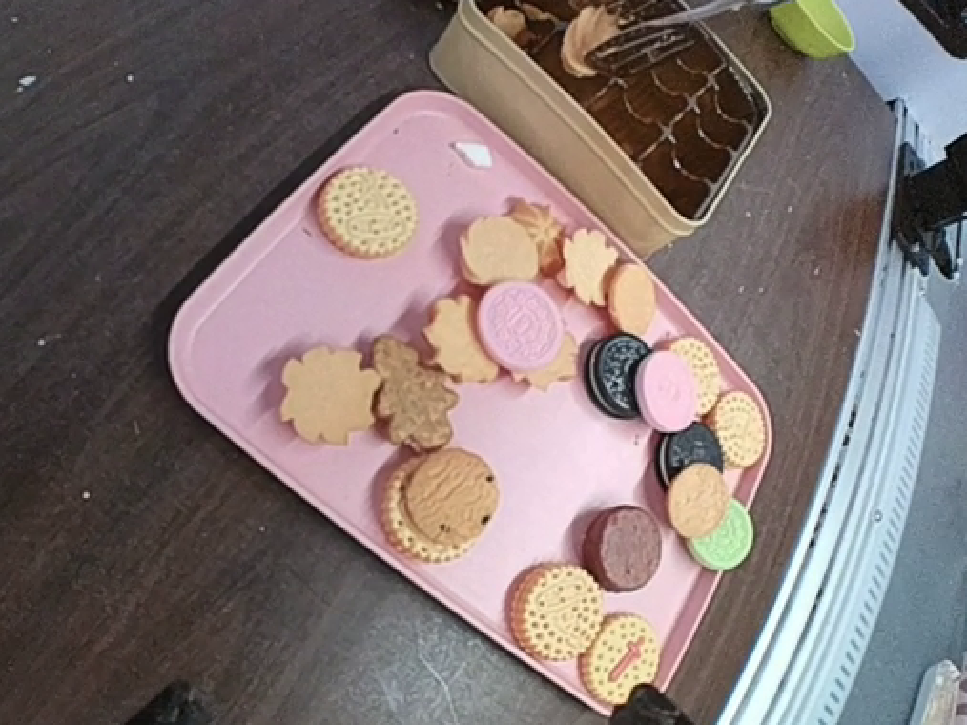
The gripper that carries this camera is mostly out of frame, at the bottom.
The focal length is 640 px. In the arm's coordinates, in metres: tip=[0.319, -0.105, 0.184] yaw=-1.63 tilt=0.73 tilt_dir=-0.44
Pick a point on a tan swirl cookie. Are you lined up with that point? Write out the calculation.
Tan swirl cookie: pixel (588, 39)
Going straight down, the gripper lands at: (280, 611)
Offset right in the picture: about 0.126 m
Offset up in the picture: about 0.272 m
Picture right, in the arm's axes = (cos(yaw), sin(yaw)) = (cos(-1.63), sin(-1.63)) = (-0.059, -0.998)
Picture up, in the arm's axes = (-sin(yaw), cos(yaw)) = (0.998, -0.059)
Move = offset right * picture right + offset up * picture up = 0.126 * (-0.059, -0.998) + 0.272 * (0.998, -0.059) = (0.264, -0.142) m
New position = tip + move = (0.319, -0.105) + (0.264, -0.142) = (0.583, -0.247) m
Length of the move = sqrt(0.264^2 + (-0.142)^2) = 0.300 m
Lined up (within 0.02 m)? 0.300 >= 0.02, so no
